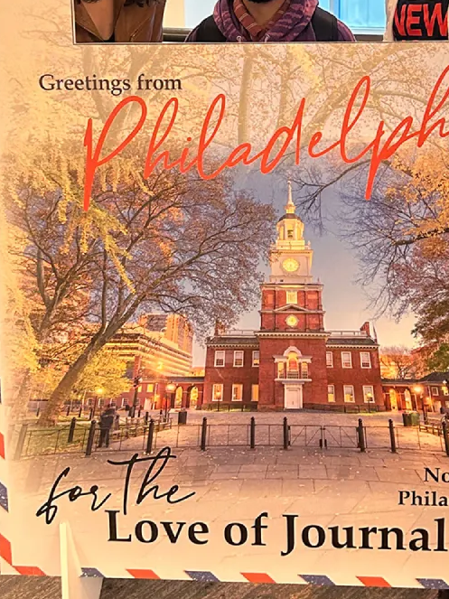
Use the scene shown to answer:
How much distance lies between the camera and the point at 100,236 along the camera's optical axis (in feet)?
5.38

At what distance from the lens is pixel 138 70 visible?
154cm

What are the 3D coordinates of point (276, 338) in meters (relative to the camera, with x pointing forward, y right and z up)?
(1.67, 0.09, -0.06)

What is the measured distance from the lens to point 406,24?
4.81ft

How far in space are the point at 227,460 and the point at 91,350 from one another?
292mm

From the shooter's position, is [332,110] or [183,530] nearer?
[332,110]

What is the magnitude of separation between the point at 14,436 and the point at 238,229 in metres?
0.52

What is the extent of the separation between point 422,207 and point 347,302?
195 millimetres

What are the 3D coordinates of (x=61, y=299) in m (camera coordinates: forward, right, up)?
(1.68, -0.26, 0.00)

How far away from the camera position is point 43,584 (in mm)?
2300

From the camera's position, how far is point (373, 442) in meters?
1.71

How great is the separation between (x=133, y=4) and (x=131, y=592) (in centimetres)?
128

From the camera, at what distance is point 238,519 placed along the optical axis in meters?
1.79

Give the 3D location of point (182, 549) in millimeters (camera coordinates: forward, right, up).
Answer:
(1823, -70, -419)

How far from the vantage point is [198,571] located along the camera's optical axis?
72.1 inches

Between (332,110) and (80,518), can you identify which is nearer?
(332,110)

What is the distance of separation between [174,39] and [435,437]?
764mm

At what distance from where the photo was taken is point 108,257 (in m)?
1.65

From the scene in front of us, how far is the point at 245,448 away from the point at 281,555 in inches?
8.1

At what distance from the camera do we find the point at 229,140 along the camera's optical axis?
1.56 meters
